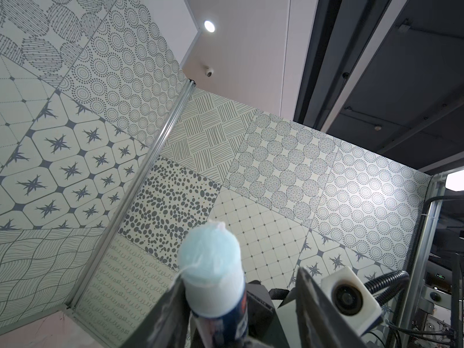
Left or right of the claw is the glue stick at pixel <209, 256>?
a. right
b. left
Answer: b. left
